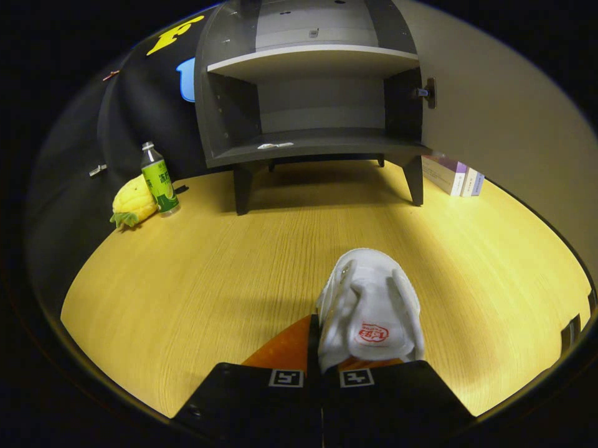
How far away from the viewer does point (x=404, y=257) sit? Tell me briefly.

It's roughly 23.5 centimetres from the lens.

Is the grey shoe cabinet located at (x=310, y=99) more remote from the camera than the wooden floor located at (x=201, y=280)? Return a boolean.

true

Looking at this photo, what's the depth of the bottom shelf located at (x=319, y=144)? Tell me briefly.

27.9 centimetres.

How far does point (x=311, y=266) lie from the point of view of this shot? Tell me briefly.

Point (x=311, y=266) sits about 24.8 centimetres away.

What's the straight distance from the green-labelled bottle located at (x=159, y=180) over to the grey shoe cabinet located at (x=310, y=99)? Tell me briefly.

Roughly 44.5 centimetres.

